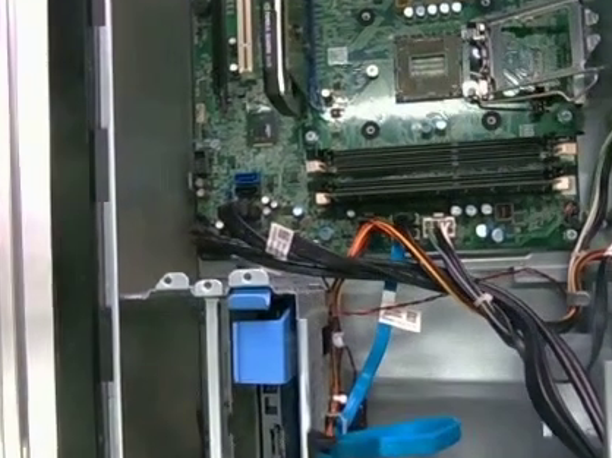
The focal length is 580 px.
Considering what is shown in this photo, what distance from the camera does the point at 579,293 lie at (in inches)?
12.69

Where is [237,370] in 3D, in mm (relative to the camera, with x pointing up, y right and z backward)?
(-60, -29, -240)

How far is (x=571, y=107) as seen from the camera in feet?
1.180

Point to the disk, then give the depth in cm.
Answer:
(273, 444), 24.2 cm

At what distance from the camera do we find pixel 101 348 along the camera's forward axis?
24.2cm

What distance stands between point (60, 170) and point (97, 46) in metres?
0.057

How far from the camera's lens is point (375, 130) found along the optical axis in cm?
38.2

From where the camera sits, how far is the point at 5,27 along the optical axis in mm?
466

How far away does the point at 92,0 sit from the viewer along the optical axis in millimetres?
256

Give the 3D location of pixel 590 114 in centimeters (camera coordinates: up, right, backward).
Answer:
(7.1, 17.7, -36.7)

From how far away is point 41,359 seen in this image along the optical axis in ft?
1.428

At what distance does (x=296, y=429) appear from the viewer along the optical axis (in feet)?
0.816

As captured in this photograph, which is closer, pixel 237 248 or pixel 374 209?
pixel 237 248

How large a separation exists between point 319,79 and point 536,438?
0.272m

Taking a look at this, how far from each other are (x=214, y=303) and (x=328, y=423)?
10.3cm

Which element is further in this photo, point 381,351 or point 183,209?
point 183,209

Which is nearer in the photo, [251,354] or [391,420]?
[251,354]

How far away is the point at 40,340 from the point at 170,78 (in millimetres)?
227
